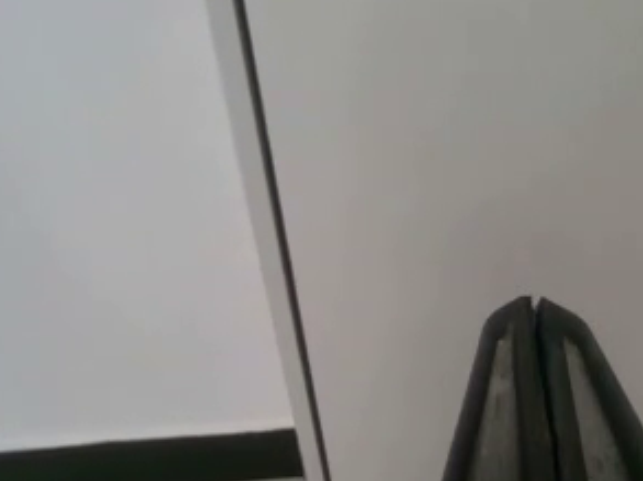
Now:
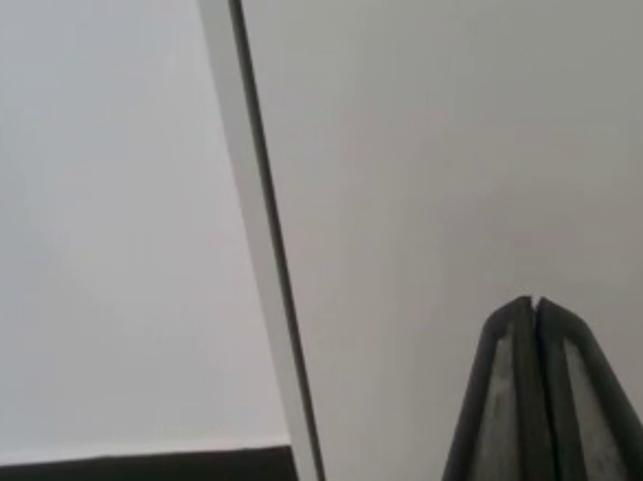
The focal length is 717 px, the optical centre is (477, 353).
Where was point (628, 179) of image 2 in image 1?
[604, 151]
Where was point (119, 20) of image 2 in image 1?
[119, 13]
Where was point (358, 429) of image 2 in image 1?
[355, 396]
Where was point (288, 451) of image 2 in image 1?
[292, 434]
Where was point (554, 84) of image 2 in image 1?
[531, 61]
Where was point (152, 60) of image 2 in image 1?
[151, 51]
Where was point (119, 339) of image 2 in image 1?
[122, 325]
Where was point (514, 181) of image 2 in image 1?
[497, 154]
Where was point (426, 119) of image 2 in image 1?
[413, 96]
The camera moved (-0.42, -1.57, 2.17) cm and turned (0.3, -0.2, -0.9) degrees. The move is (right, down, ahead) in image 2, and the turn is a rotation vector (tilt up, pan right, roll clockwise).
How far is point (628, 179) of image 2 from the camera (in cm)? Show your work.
In image 1: (604, 151)
Lens distortion: small
With the camera's turn undone = (604, 151) rotated by (-0.3, 0.2, 0.9) degrees = (610, 157)
Disparity in y = 157 - 179 = -22 px
Pixels from centre = 157 - 353 = -196 px
Depth = (focal length * move down - pixels from centre * move ahead) / disparity = (717 * (-1.57) - (-196) * 2.17) / (-22) = (-1125.69 - (-425.32)) / (-22) = -700.37 / (-22) = 31.8 cm
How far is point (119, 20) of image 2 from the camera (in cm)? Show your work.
In image 1: (119, 13)
Lens distortion: small
With the camera's turn undone = (119, 13) rotated by (-0.3, 0.2, 0.9) degrees = (128, 13)
Disparity in x = 128 - 119 = 9 px, too small to triangulate
Estimated depth ≈ 49.9 cm
